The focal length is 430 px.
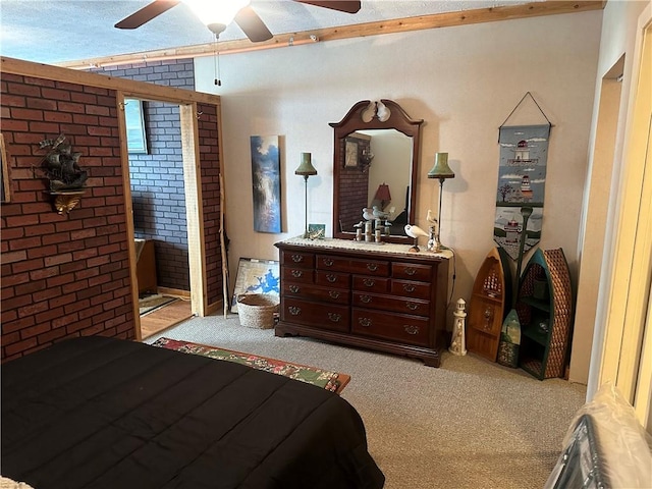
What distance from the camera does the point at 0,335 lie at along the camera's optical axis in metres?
2.62

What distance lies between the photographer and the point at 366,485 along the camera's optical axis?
1710 millimetres

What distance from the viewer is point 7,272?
8.60 feet

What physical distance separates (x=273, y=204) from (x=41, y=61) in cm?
326

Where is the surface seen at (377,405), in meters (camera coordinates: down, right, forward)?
(1.01, 0.32, 2.70)

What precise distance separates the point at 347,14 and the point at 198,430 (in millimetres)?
3012

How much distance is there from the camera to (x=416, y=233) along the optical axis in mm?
3398

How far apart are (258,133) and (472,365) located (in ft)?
9.13

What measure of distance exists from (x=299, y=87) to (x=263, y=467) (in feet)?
10.9

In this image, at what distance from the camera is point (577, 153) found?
307 cm

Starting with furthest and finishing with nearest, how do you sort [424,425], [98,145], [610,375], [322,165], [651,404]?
[322,165]
[98,145]
[424,425]
[610,375]
[651,404]

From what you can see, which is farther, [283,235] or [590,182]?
[283,235]

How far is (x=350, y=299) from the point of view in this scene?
345 cm

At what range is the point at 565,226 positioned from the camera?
3174 mm

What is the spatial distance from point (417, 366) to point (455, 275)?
841 mm

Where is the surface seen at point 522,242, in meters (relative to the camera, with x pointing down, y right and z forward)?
(-0.01, 1.47, 3.22)

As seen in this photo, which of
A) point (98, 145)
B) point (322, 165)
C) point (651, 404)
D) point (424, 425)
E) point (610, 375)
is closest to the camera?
point (651, 404)

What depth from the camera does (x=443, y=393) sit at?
2844 mm

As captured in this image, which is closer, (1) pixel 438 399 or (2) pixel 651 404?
(2) pixel 651 404

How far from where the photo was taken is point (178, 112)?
4402mm

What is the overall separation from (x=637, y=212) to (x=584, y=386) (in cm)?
190

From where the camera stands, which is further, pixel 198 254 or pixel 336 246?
pixel 198 254

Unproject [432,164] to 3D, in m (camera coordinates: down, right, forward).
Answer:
(-0.65, 0.87, 3.50)
